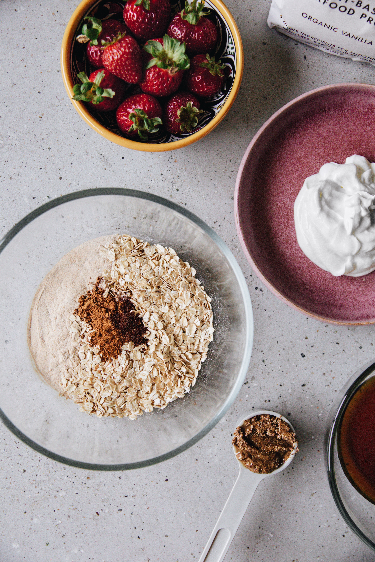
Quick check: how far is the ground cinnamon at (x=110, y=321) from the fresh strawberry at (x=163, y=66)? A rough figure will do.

7 inches

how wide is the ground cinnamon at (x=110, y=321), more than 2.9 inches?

no

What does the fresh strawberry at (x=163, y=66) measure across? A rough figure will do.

1 inch

